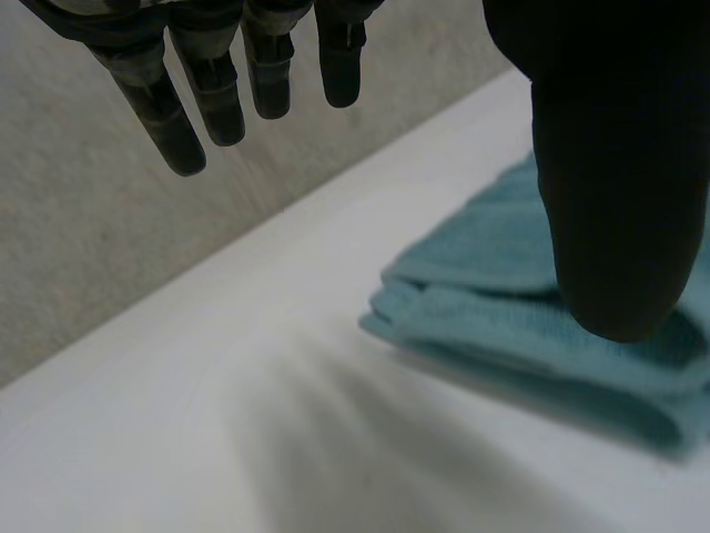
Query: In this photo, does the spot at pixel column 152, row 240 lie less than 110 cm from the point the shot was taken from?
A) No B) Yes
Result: B)
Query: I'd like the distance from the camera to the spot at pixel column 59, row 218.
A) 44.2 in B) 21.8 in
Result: B)
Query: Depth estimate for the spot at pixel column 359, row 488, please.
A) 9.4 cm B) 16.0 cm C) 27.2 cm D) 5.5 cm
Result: C)
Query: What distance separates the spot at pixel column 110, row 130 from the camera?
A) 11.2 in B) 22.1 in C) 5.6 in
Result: B)
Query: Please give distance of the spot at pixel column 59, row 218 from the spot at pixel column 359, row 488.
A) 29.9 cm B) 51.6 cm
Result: B)
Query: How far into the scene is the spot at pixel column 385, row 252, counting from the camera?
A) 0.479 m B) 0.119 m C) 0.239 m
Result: A)
